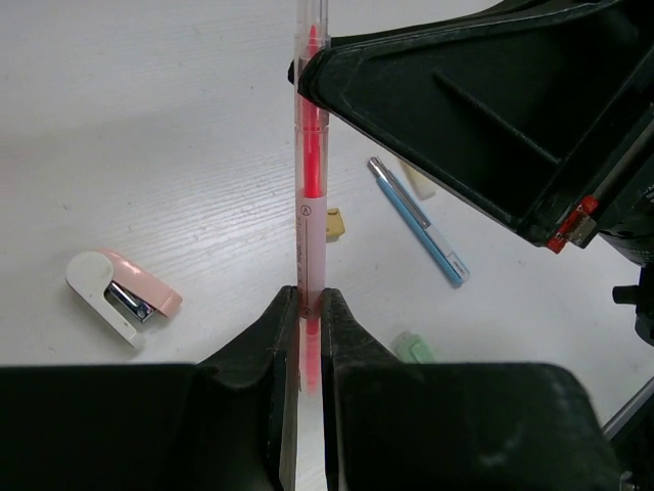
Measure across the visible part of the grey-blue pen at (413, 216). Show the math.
Real size ≈ 14.3 cm
Endpoints: (370, 159), (464, 281)
Size in pixels = √((464 − 370)² + (281 − 159)²) = 154 px
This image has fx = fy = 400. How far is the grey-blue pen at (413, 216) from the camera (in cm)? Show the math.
Distance from the camera = focal length × real size / size in pixels = 400 × 14.3 / 154 = 37.1 cm
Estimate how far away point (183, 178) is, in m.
0.303
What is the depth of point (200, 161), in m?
0.311
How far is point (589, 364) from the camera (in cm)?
40.9
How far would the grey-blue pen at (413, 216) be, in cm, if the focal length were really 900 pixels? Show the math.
Distance from the camera = focal length × real size / size in pixels = 900 × 14.3 / 154 = 83.6 cm
